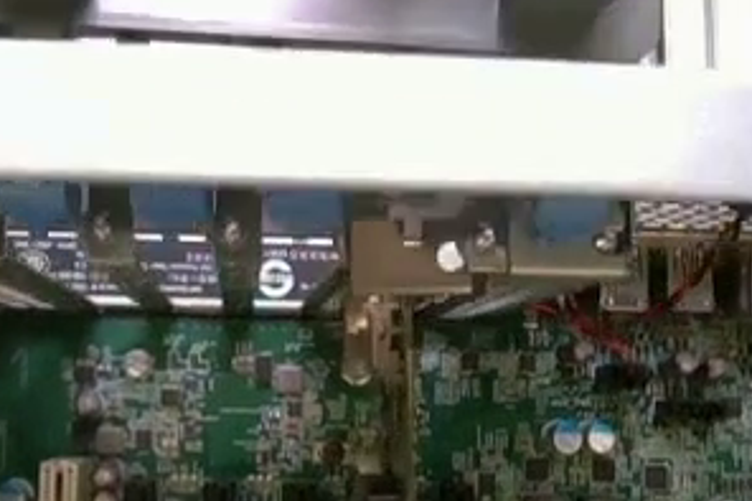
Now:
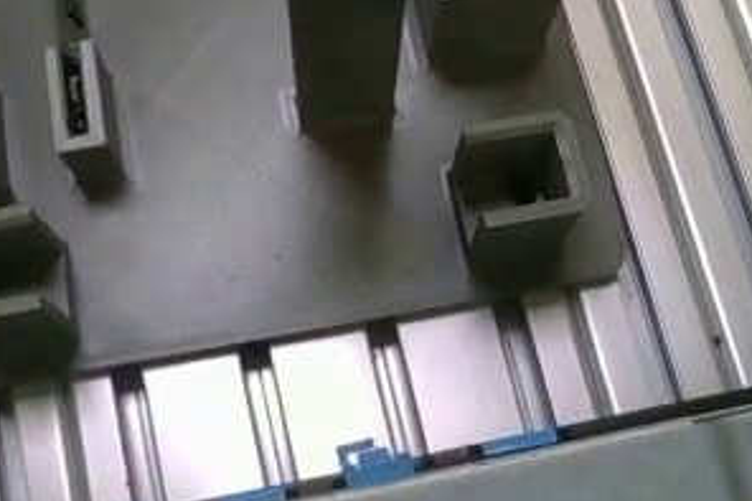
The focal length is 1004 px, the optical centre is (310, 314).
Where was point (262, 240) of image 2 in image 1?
out of view
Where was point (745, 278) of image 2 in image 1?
out of view
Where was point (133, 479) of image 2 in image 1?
hidden
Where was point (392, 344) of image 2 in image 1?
hidden
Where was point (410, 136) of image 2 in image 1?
out of view
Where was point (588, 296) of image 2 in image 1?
hidden
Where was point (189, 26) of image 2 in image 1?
out of view
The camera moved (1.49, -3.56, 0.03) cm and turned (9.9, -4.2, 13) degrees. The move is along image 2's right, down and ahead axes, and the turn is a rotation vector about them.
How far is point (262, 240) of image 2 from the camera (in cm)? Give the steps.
Match in image 1: out of view, so can't triangulate
Depth by eye ≈ 31.0 cm
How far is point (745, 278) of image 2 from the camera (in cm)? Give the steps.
Match in image 1: out of view, so can't triangulate
Depth by eye ≈ 30.8 cm
